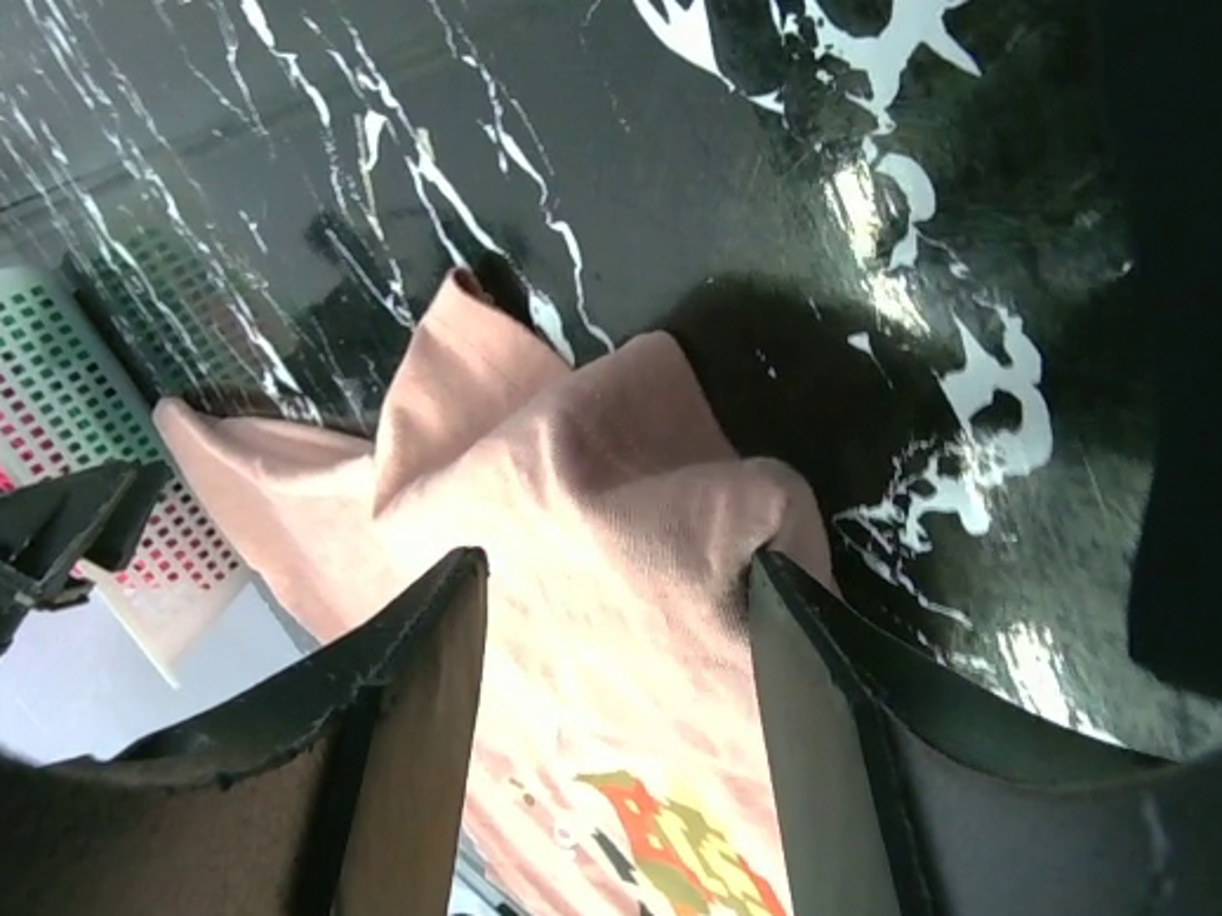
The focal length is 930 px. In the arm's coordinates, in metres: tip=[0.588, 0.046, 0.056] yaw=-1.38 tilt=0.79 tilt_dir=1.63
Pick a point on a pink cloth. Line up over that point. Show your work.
Pink cloth: pixel (620, 799)
Going straight down, the gripper lands at: (646, 533)
Error right in the picture ≈ -0.052 m
Error up in the picture ≈ -0.249 m
Picture right, in the arm's axes = (cos(yaw), sin(yaw)) = (cos(-1.38), sin(-1.38)) = (0.190, -0.982)
Picture up, in the arm's axes = (-sin(yaw), cos(yaw)) = (0.982, 0.190)
Move = error right × picture right + error up × picture up = -0.052 × (0.190, -0.982) + (-0.249) × (0.982, 0.190) = (-0.254, 0.004) m
New position = tip + move = (0.588, 0.046) + (-0.254, 0.004) = (0.334, 0.050) m
Distance to move = √((-0.254)² + 0.004²) = 0.254 m
Lined up already (within 0.02 m)? 0.254 ≥ 0.02, so no
